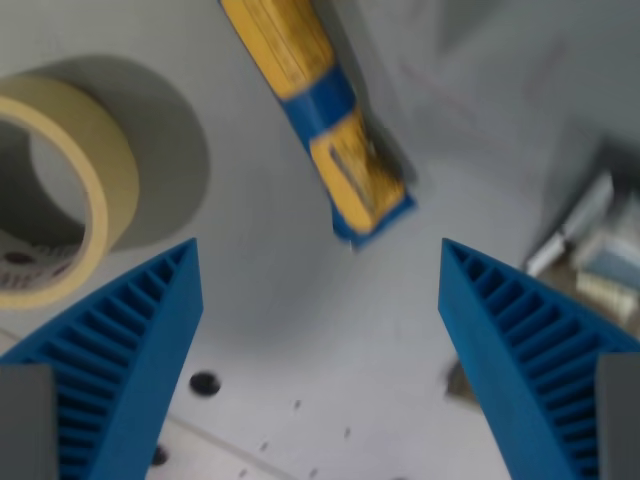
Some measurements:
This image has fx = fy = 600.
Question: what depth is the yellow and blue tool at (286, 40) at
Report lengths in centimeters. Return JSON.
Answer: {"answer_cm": 25}

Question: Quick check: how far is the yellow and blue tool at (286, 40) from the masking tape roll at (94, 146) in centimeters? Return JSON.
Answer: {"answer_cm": 9}

